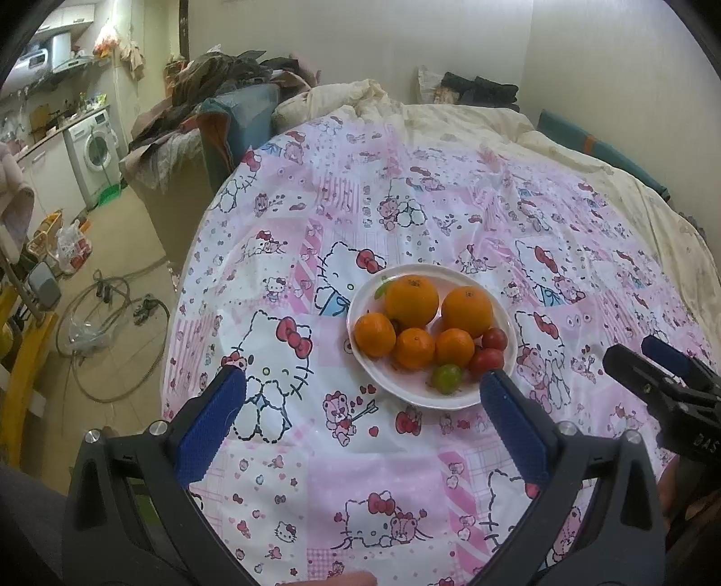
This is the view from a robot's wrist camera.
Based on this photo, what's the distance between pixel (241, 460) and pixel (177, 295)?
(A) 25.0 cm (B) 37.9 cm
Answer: A
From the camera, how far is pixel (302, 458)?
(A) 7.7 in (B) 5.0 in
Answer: A
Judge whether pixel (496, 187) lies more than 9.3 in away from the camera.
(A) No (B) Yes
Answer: B
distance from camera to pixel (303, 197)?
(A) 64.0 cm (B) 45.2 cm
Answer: B
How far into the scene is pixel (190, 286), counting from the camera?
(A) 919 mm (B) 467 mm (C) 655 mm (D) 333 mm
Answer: D
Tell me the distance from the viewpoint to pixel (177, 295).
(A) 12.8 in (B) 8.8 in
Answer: A
